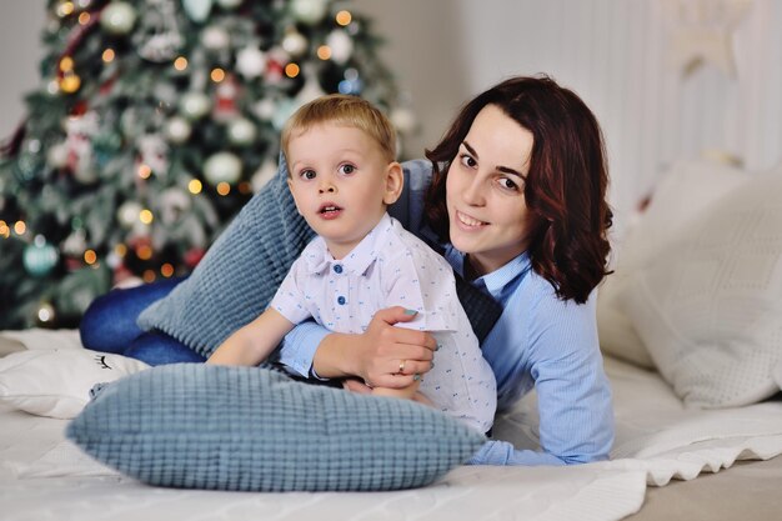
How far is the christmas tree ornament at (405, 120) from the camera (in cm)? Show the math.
Endpoints: (390, 120), (416, 120)
True span: about 10.0 cm
Span in the image = 416 - 390 = 26 px
Focal length: about 1040 px
Distance from the camera = focal length * true span / span in the image = 1040 * 10.0 / 26 = 400.0 cm
